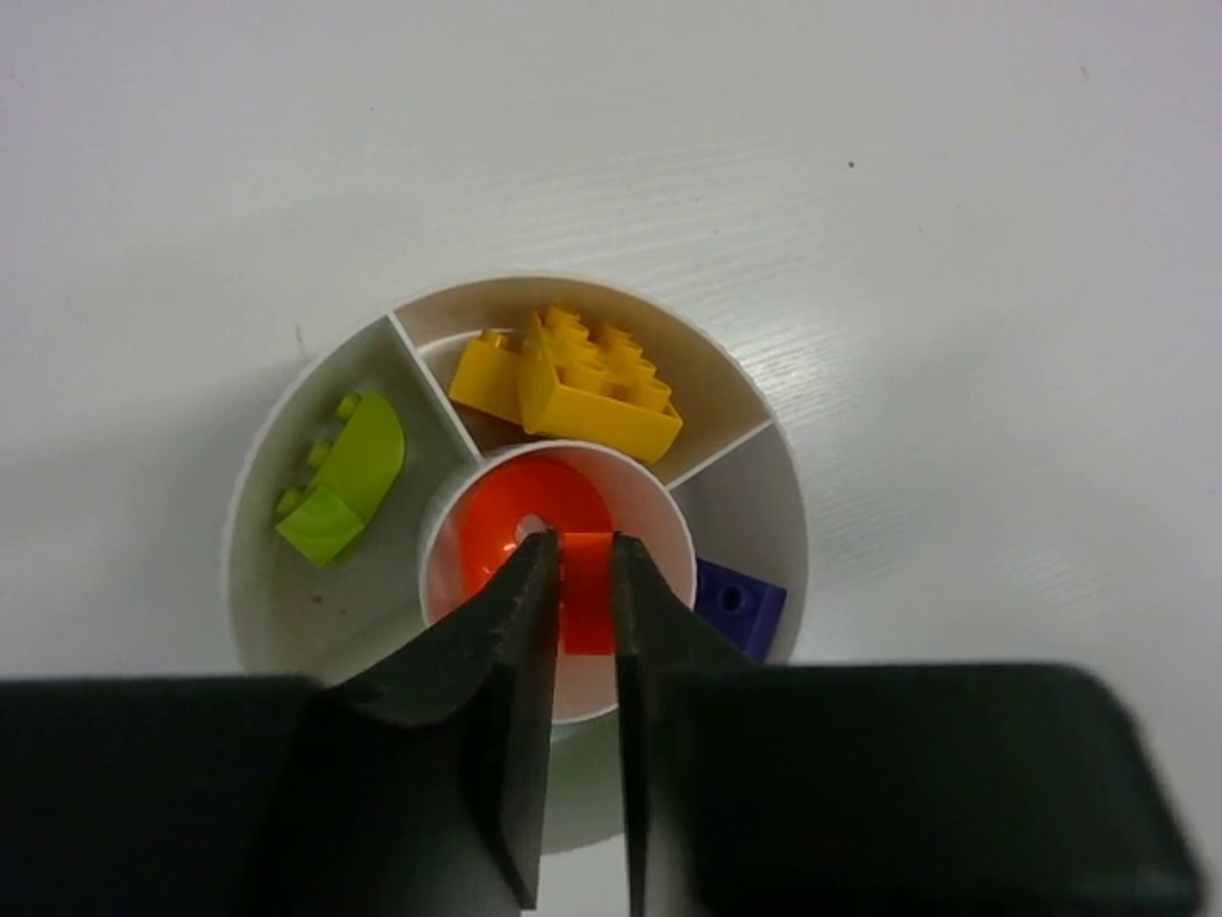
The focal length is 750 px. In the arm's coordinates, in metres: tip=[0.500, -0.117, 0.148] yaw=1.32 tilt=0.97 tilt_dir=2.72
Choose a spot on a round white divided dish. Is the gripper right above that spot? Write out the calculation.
Round white divided dish: pixel (642, 507)
Where the gripper would land: (584, 552)
Error right in the picture: about 0.020 m
Error up in the picture: about 0.009 m
Picture right, in the arm's axes = (cos(yaw), sin(yaw)) = (cos(1.32), sin(1.32)) = (0.248, 0.969)
Picture up, in the arm's axes = (-sin(yaw), cos(yaw)) = (-0.969, 0.248)
Move = error right * picture right + error up * picture up = 0.020 * (0.248, 0.969) + 0.009 * (-0.969, 0.248) = (-0.004, 0.022) m
Goal = tip + move = (0.500, -0.117) + (-0.004, 0.022) = (0.496, -0.095) m
Distance to move = sqrt((-0.004)^2 + 0.022^2) = 0.022 m
Lined up (within 0.02 m)? 0.022 >= 0.02, so no
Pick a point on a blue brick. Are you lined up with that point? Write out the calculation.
Blue brick: pixel (736, 602)
Where the gripper would land: (584, 552)
Error right in the picture: about 0.056 m
Error up in the picture: about -0.018 m
Picture right, in the arm's axes = (cos(yaw), sin(yaw)) = (cos(1.32), sin(1.32)) = (0.248, 0.969)
Picture up, in the arm's axes = (-sin(yaw), cos(yaw)) = (-0.969, 0.248)
Move = error right * picture right + error up * picture up = 0.056 * (0.248, 0.969) + (-0.018) * (-0.969, 0.248) = (0.031, 0.050) m
Goal = tip + move = (0.500, -0.117) + (0.031, 0.050) = (0.531, -0.067) m
Distance to move = sqrt(0.031^2 + 0.050^2) = 0.059 m
Lined up (within 0.02 m)? 0.059 >= 0.02, so no
